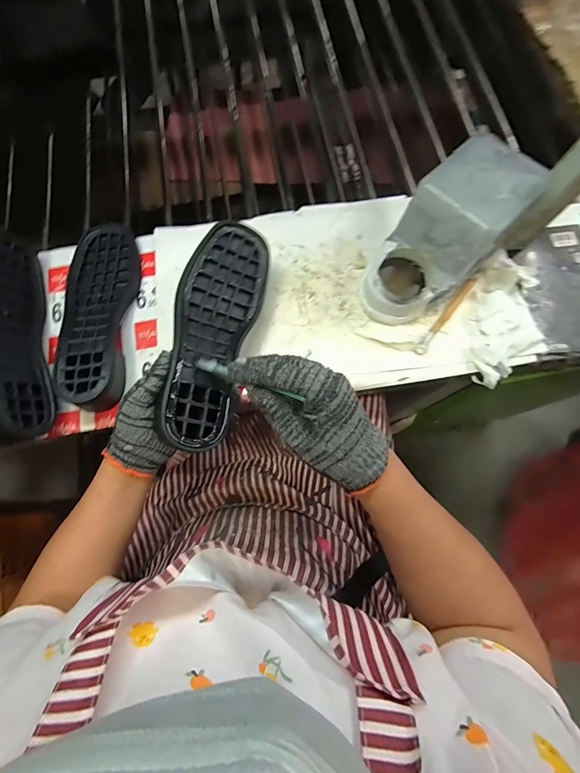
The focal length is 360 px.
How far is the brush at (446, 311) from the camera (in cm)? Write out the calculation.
Edges: (474, 277), (416, 353)
Actual size across the line of sight ≈ 11.9 cm
Size in pixels = √((474 − 416)² + (353 − 277)²) = 96 px
Distance = focal length × actual size ÷ size in pixels = 360 × 11.9 ÷ 96 = 44.6 cm
